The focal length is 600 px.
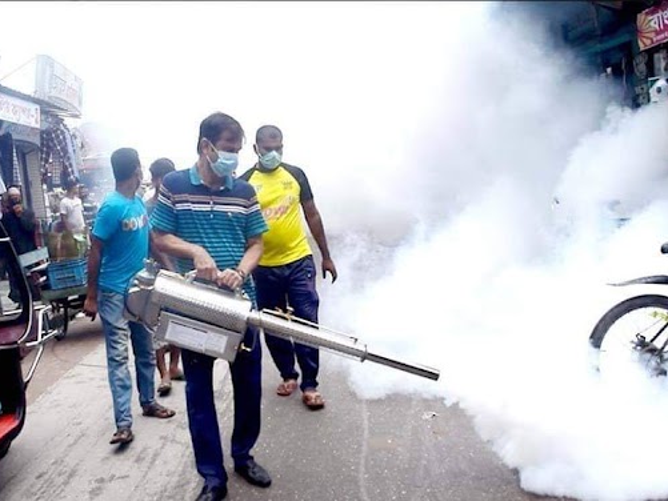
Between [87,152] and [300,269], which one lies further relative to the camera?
[87,152]

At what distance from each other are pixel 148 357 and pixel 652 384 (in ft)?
9.94

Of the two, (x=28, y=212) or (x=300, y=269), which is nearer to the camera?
(x=300, y=269)

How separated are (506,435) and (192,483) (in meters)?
1.71

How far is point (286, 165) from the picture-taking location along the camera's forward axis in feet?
13.8

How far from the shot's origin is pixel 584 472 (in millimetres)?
2798

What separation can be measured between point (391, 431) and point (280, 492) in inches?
34.8

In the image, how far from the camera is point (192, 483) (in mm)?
3148

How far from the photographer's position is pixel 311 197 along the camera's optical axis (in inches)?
166

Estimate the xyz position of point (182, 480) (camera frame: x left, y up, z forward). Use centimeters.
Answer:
(82, -124, 318)

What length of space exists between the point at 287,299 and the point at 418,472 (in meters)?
1.54

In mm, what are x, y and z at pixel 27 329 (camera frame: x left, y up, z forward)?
(1896, -490, 3603)

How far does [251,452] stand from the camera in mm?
3437

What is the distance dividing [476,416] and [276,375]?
176 cm

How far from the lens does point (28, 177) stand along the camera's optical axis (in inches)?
342

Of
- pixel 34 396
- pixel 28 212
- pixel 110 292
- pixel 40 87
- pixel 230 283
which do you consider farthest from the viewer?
pixel 40 87

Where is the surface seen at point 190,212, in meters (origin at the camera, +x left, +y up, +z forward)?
(0.71, 0.19, 2.90)

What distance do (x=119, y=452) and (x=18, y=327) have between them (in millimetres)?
1054

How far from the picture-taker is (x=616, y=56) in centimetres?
907

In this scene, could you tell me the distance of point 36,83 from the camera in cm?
880

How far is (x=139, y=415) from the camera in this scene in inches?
161

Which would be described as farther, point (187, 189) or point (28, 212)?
point (28, 212)

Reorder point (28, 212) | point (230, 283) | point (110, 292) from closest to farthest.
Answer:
1. point (230, 283)
2. point (110, 292)
3. point (28, 212)
